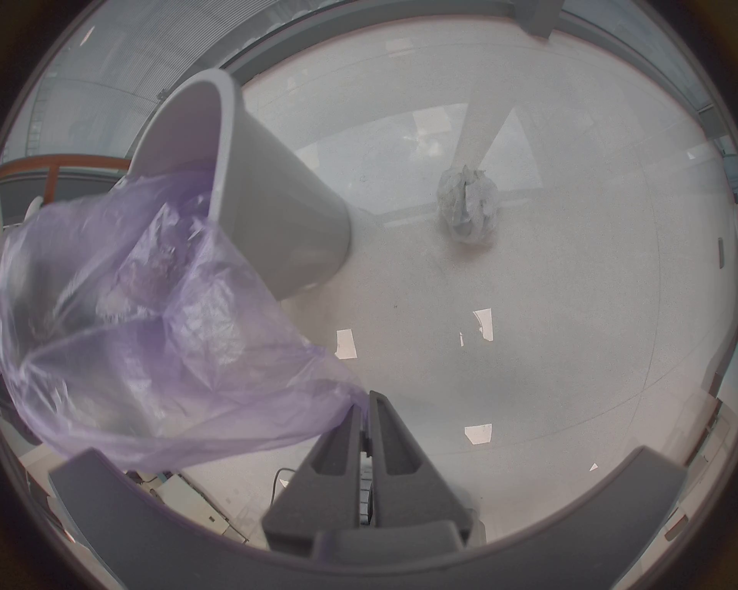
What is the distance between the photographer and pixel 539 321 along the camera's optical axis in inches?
9.69

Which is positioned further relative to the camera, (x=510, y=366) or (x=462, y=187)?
(x=510, y=366)

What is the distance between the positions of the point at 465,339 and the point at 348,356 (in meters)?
0.191

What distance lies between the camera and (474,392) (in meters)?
0.286

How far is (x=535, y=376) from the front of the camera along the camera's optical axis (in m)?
0.257

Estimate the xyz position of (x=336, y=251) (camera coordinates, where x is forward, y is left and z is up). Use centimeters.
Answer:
(25.7, 4.3, 5.9)

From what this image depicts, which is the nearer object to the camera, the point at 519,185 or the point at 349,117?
the point at 519,185

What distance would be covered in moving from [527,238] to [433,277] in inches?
6.07

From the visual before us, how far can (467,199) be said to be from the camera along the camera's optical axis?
0.171 meters

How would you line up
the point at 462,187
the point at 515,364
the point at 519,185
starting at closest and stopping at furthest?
1. the point at 462,187
2. the point at 519,185
3. the point at 515,364

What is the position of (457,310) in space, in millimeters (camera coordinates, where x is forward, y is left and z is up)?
(276, -130, -22)

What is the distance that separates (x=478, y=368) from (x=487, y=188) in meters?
0.258

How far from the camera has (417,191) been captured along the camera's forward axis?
0.264 metres

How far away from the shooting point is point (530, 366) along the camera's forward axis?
0.845 ft

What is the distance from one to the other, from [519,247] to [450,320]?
0.149 m

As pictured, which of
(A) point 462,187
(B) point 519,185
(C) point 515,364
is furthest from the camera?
(C) point 515,364

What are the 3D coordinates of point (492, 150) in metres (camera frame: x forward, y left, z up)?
(0.225, -0.184, 0.215)

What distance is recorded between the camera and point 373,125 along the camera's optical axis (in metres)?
0.259

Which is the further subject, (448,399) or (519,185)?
(448,399)

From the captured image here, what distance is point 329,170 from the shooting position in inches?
11.38

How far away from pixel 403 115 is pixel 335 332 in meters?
0.373

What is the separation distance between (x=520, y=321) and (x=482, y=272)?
3.84 inches

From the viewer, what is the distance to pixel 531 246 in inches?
9.25
